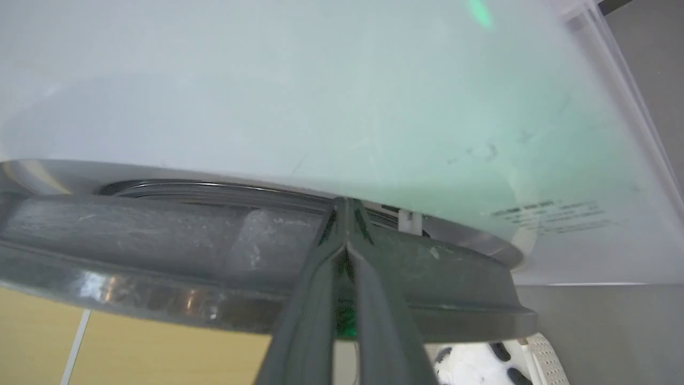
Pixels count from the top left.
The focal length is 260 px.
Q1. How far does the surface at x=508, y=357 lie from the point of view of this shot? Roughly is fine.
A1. 38 centimetres

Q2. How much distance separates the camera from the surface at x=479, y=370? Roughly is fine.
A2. 41 centimetres

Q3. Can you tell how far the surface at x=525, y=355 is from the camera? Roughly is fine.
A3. 36 centimetres

